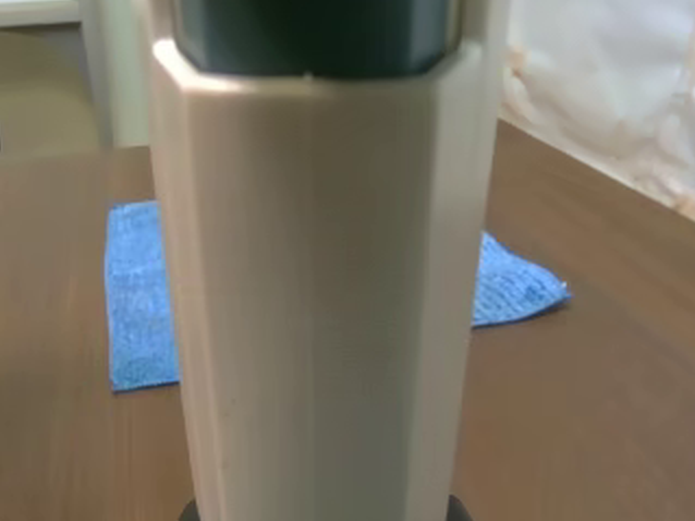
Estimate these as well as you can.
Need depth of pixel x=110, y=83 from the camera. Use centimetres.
149.0 cm
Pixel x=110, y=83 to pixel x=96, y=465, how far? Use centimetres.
128.3 cm
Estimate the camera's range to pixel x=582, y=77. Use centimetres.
76.2 cm
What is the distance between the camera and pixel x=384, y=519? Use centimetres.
6.2 cm
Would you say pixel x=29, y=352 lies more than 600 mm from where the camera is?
No
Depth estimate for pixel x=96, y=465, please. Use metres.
0.357 m
